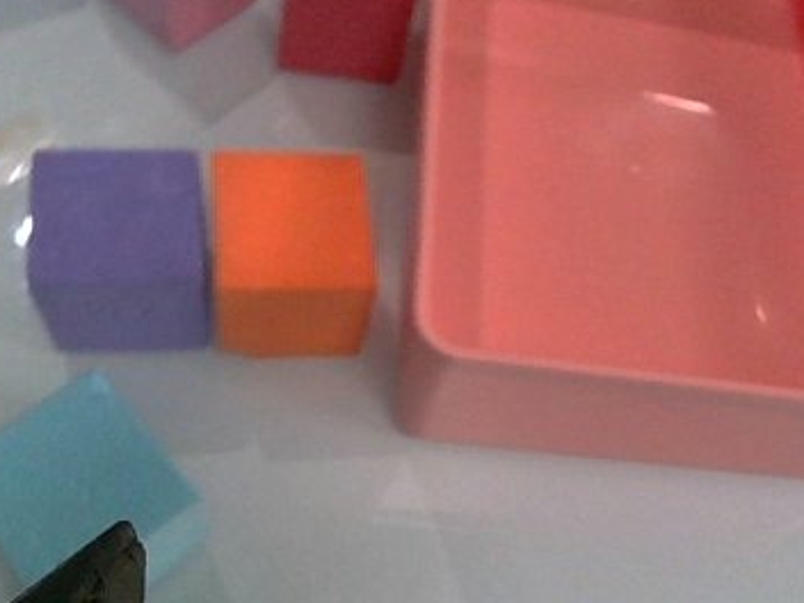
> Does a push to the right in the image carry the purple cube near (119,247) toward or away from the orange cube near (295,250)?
toward
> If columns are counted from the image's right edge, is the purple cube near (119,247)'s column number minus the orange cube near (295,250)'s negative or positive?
positive
